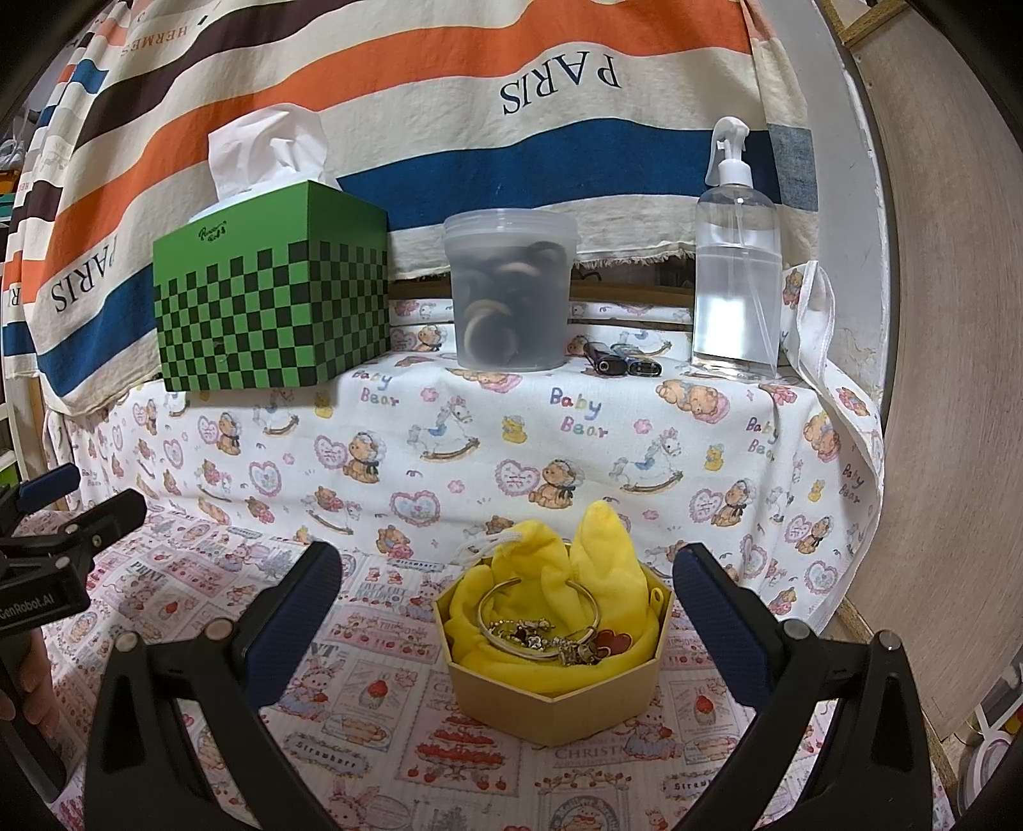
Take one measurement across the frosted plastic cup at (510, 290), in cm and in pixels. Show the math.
Actual size ≈ 7.7 cm
Edges: (452, 290), (568, 290)
Apparent size = 568 − 452 = 116 px
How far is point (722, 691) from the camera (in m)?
0.16
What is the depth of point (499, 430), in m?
0.24
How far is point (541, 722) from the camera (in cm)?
13.0
